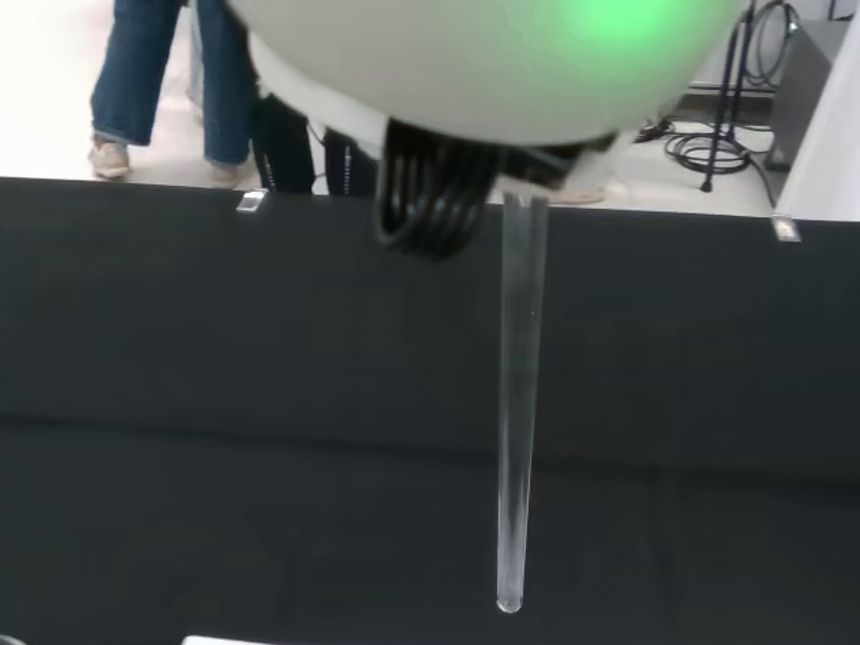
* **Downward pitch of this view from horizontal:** 37°
